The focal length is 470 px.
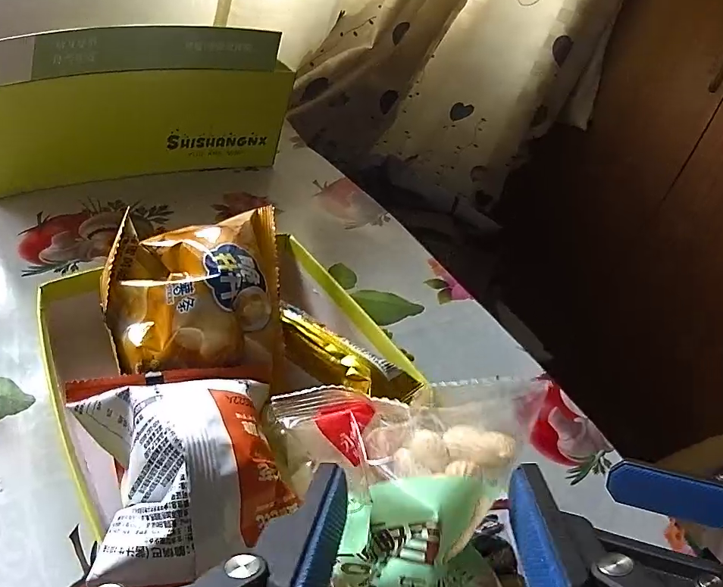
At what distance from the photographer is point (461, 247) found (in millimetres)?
735

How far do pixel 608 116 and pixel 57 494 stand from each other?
0.99 metres

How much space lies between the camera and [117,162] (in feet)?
1.14

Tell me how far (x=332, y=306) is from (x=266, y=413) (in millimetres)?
110

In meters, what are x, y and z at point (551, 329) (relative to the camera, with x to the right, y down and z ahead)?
(0.415, 0.074, 0.961)

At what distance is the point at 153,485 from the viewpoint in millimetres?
117

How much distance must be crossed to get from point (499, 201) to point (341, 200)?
687 millimetres

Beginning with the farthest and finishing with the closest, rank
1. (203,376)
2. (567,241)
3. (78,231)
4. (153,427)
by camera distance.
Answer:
(567,241), (78,231), (203,376), (153,427)

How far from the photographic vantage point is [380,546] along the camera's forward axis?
3.75 inches

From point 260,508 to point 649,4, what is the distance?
1.02 metres

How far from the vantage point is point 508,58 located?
737 mm

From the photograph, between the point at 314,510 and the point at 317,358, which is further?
the point at 317,358

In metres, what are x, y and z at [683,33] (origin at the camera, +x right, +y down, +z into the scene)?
(0.573, -0.527, 0.626)

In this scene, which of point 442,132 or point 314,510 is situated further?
point 442,132

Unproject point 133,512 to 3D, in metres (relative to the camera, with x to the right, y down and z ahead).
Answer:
(-0.068, 0.059, 0.112)

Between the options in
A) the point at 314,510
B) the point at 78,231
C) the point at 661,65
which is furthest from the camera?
the point at 661,65

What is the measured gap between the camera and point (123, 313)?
18.6 centimetres

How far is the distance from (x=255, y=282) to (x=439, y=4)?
61.1cm

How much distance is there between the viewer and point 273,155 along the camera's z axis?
1.415ft

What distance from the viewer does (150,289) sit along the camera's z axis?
185mm

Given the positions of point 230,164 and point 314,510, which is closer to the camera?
point 314,510

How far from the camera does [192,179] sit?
1.255 feet

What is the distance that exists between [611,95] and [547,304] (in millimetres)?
478
